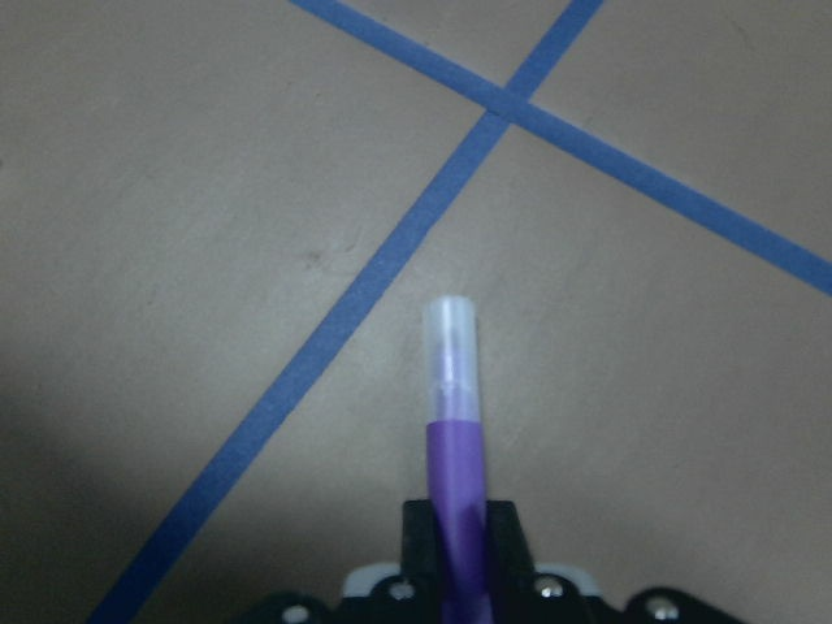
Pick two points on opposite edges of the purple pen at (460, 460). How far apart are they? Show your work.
True size ≈ 1.4 cm
Endpoints: (428, 462), (482, 459)
Size in the image = √((482 - 428)² + (462 - 459)²) = 54 px
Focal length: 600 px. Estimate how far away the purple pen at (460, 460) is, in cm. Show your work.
Depth = focal length · true size / size in the image = 600 · 1.4 / 54 = 15.6 cm
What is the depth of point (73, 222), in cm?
20.1
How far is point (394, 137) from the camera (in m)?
0.204
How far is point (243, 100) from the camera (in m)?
0.213
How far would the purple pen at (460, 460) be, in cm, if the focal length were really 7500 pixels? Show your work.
Depth = focal length · true size / size in the image = 7500 · 1.4 / 54 = 194.4 cm
